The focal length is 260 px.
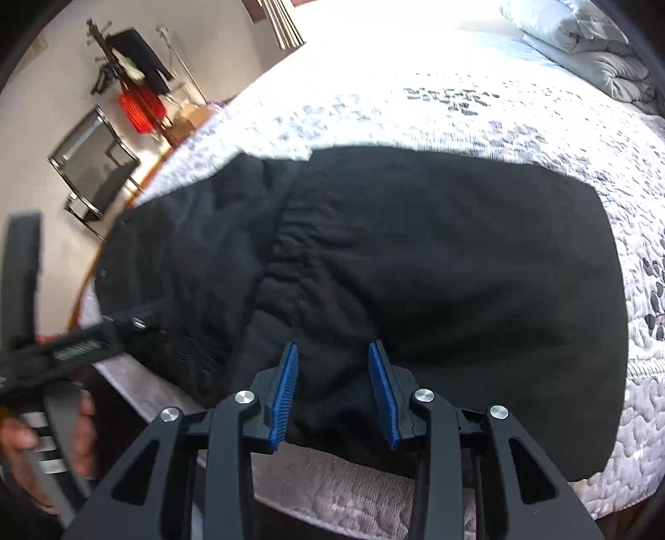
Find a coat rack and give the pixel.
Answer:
(111, 55)

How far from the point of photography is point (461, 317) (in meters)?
0.112

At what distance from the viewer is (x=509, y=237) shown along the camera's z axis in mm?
116

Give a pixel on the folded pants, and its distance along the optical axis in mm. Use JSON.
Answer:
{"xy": [436, 270], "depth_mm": 120}

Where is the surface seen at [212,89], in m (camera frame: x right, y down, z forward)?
(-1.209, -1.940, 1.799)

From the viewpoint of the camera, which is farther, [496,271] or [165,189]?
[165,189]

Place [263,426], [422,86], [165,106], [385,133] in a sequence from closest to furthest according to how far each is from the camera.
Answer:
[263,426], [385,133], [422,86], [165,106]

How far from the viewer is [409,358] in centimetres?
12.0

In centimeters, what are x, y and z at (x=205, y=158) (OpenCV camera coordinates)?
(-25.4, -24.8, 41.9)

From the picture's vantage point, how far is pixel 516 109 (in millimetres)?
259

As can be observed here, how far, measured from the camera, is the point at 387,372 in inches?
3.53

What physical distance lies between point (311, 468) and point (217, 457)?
0.124m

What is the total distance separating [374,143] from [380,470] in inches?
13.06

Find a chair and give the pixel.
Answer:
(95,174)

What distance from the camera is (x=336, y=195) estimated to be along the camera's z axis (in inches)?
6.36

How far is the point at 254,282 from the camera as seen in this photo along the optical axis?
0.549 feet

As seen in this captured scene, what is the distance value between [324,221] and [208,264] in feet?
0.346

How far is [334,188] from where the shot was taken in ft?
0.539

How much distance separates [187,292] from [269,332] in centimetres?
9.4

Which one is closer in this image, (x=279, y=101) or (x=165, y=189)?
(x=165, y=189)
